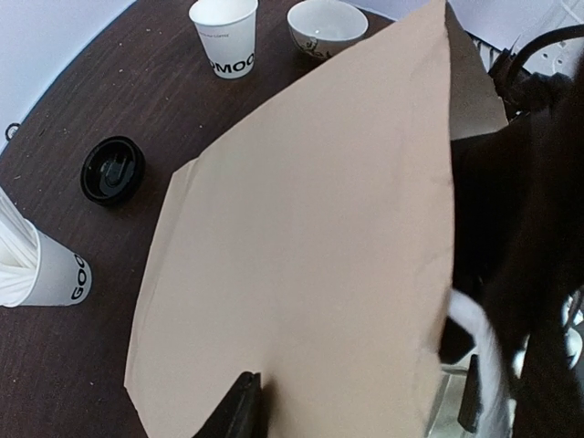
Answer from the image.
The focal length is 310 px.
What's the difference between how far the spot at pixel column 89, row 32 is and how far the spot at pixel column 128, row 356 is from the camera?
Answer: 18.1 cm
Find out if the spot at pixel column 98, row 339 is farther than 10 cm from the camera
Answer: Yes
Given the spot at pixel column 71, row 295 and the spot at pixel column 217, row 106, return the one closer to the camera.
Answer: The spot at pixel column 71, row 295
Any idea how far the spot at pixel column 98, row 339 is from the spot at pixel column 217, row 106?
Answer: 33.9 cm
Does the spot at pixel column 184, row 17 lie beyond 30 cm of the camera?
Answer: Yes
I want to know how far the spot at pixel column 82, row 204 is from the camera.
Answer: 34.1 cm
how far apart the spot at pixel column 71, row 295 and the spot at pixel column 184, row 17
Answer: 50.9 cm
